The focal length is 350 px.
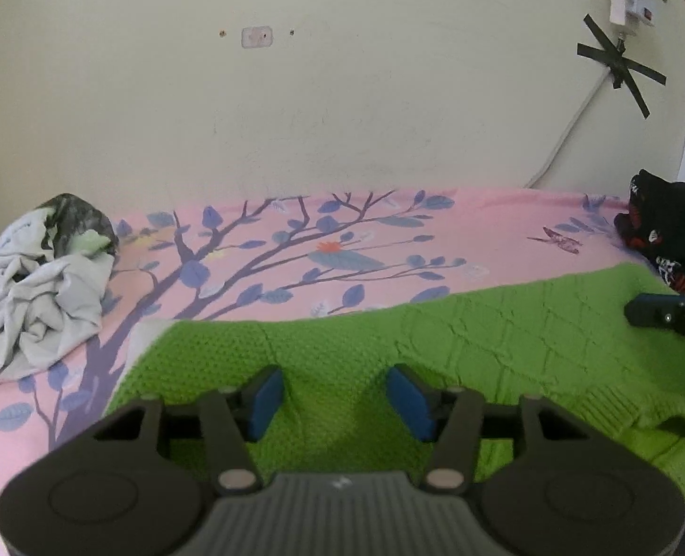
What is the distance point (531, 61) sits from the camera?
1.156 ft

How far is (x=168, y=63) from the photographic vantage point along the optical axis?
1.066ft

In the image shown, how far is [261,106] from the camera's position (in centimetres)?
37.6

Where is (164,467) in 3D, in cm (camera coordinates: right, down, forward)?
(-3.6, 3.8, 5.7)

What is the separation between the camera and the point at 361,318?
17.3 centimetres

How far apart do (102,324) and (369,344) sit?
225 millimetres

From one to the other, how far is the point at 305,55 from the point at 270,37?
0.048 m

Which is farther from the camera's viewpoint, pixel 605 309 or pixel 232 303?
pixel 232 303

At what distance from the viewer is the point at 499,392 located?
145mm

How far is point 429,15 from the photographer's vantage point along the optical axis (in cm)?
32.3

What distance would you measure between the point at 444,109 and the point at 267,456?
1.394 feet

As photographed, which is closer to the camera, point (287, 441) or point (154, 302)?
point (287, 441)

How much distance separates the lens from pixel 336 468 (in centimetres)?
12.7

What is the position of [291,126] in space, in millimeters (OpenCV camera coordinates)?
(-61, -185, 394)

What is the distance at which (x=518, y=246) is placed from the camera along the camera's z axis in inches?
13.80

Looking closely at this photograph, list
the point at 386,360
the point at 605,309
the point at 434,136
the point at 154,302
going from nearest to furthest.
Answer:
the point at 386,360
the point at 605,309
the point at 154,302
the point at 434,136

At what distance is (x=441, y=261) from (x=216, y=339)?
0.233 metres

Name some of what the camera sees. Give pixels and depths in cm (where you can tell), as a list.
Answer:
- pink bedsheet [497,236]: 37.3 cm
- cream wall [332,109]: 38.7 cm
- crumpled pale grey garment [35,293]
